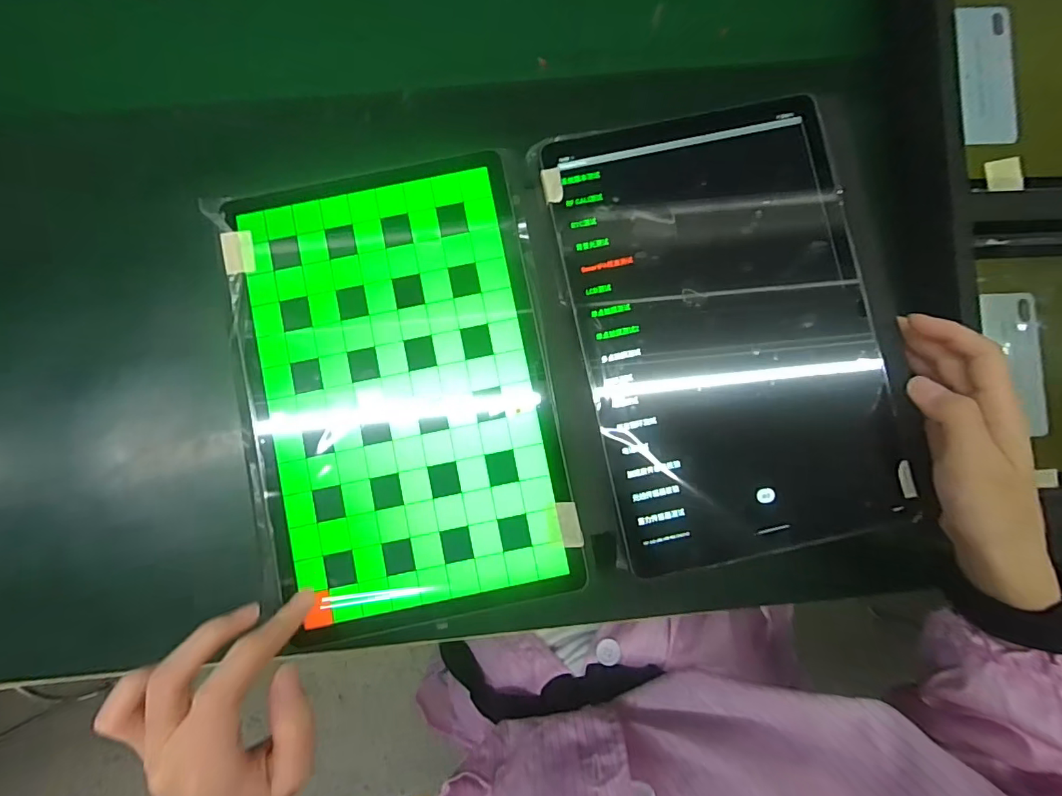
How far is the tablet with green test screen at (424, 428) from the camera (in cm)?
28.3
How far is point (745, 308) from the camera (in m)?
0.282
